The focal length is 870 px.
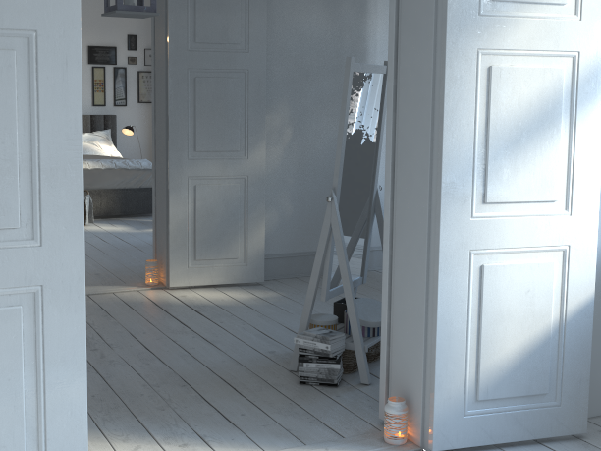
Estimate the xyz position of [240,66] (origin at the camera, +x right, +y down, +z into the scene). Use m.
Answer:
(-0.41, -1.07, 5.82)

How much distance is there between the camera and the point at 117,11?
4.21m

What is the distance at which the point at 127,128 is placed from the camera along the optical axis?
10.7m

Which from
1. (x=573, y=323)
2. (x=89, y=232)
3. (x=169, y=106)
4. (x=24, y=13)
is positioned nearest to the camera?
(x=24, y=13)

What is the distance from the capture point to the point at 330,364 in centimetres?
400

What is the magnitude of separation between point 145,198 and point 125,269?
286 centimetres

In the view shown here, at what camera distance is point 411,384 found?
3337mm

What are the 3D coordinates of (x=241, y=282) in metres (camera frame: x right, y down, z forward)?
(-0.41, 0.39, 6.04)

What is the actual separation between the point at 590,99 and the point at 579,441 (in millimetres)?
1316

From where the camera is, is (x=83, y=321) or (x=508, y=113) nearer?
(x=83, y=321)

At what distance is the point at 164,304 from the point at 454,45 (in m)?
3.06

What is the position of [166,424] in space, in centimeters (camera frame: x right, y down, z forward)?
(-54, 80, 350)

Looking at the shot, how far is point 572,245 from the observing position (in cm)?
330

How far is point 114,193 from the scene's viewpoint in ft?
30.1

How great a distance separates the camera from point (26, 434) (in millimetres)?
2536

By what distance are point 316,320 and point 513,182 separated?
1.36 meters

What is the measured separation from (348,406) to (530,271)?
3.34 ft

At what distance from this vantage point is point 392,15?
3.31 m

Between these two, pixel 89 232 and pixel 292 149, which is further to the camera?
pixel 89 232

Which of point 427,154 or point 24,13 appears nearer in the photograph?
point 24,13

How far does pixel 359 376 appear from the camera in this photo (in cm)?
415

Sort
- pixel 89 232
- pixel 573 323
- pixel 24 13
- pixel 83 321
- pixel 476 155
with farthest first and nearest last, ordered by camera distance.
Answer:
1. pixel 89 232
2. pixel 573 323
3. pixel 476 155
4. pixel 83 321
5. pixel 24 13

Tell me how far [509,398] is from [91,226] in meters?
6.10
